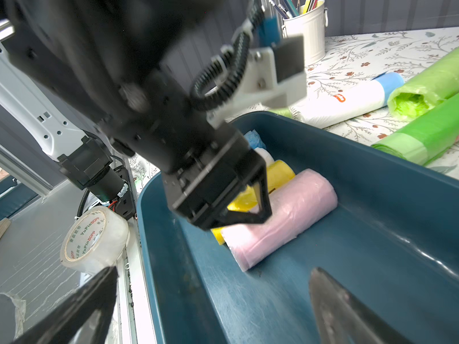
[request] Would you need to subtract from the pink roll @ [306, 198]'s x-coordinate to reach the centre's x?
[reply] Yes
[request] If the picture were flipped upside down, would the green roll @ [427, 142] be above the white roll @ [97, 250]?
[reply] No
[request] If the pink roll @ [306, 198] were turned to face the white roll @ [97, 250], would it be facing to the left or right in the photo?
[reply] Left
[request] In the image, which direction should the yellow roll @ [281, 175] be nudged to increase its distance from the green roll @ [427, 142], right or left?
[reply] Left
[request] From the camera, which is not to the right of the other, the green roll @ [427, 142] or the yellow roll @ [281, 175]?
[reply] The yellow roll
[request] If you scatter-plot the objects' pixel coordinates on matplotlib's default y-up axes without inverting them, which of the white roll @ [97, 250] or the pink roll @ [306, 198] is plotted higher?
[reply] The white roll
